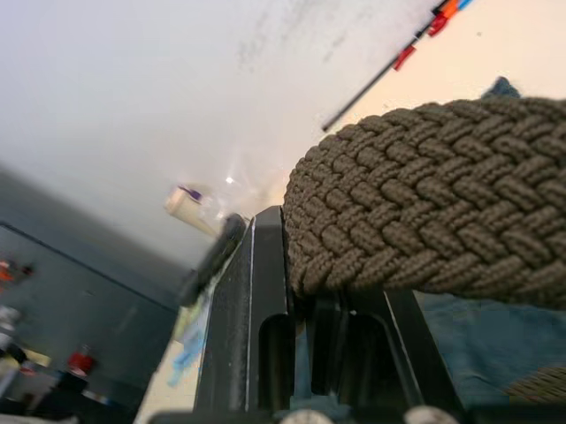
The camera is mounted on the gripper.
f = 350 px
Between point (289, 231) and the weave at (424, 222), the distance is 3 centimetres.
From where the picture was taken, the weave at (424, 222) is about 6 centimetres away.
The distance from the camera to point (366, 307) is 6 centimetres.
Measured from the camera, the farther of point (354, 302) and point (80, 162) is point (80, 162).
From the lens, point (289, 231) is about 7 centimetres away.
